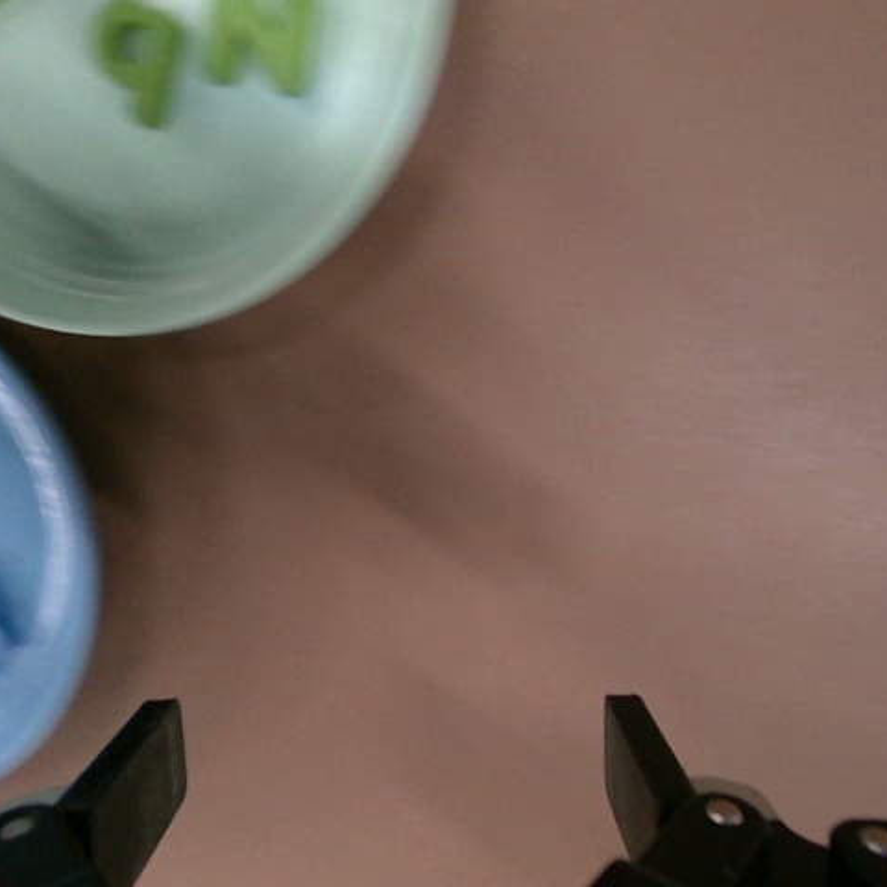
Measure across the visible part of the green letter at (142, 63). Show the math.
Physical span ≈ 2.3 cm
Edge pixels: (98, 54), (176, 71)
Span in pixels = sqrt((176 - 98)^2 + (71 - 54)^2) = 80 px
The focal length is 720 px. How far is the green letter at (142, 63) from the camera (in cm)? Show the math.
Distance = focal length * physical span / span in pixels = 720 * 2.3 / 80 = 20.7 cm
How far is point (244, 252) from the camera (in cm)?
22.2
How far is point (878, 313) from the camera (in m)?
0.208
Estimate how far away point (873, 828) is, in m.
0.096
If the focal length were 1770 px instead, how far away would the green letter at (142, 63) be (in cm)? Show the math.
Distance = focal length * physical span / span in pixels = 1770 * 2.3 / 80 = 50.9 cm
